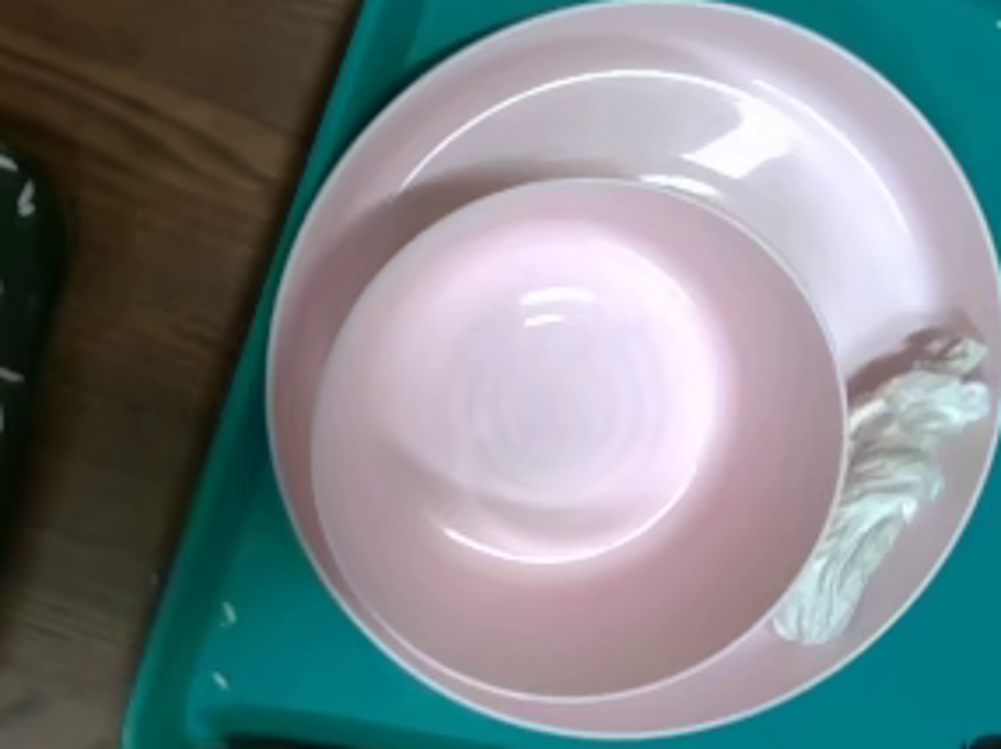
Is the pink bowl at [579, 460] under 8.4 cm wide?
(a) No
(b) Yes
a
The plate at [687, 96] is the goal: which vertical direction on screen gets the pink bowl at [579, 460] there?
(a) down
(b) up
b
To be centred horizontally in the shot, must the plate at [687, 96] move to the right or to the left?
(a) right
(b) left
b
